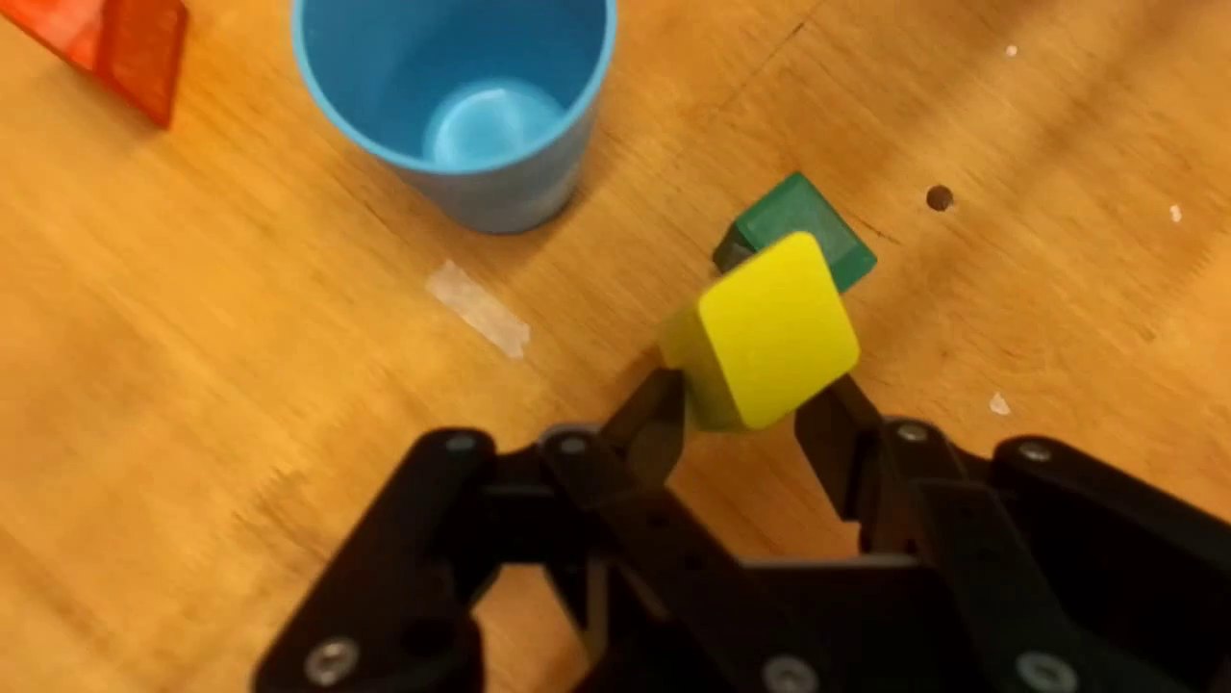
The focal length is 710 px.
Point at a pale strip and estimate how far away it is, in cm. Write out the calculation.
Location: (478, 309)
Opposite edges: (434, 271), (524, 347)
Apparent size = sqrt((524 - 434)^2 + (347 - 271)^2) = 118 px
Physical size: about 4.2 cm
Depth = focal length * physical size / apparent size = 710 * 4.2 / 118 = 25.3 cm
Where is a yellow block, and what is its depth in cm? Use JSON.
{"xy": [779, 332], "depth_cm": 13.7}
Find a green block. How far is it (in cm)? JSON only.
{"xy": [798, 214], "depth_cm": 21.2}
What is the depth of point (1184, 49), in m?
0.268
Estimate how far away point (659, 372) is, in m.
0.157
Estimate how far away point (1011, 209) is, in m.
0.258
